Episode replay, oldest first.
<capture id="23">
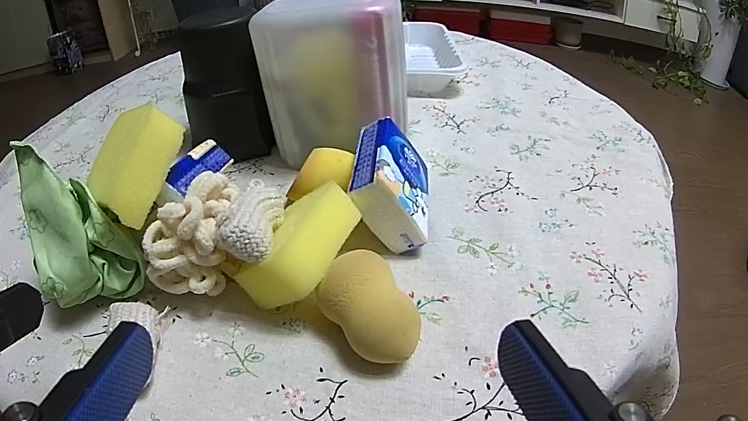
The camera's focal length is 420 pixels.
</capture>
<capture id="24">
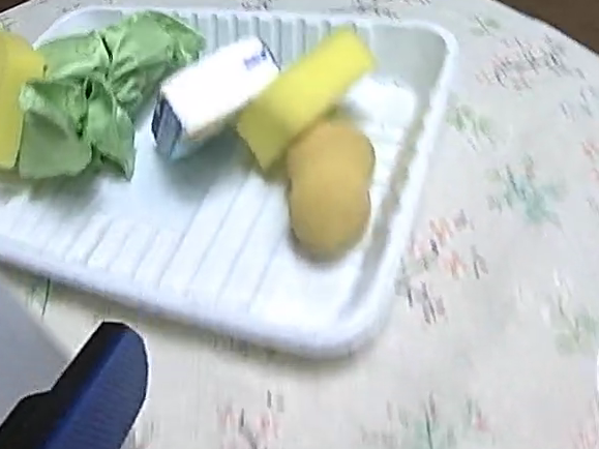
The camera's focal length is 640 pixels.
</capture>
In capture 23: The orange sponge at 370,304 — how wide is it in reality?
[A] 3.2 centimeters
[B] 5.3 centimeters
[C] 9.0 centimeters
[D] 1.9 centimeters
[A]
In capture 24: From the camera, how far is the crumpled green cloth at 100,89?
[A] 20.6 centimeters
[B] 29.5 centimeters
[B]
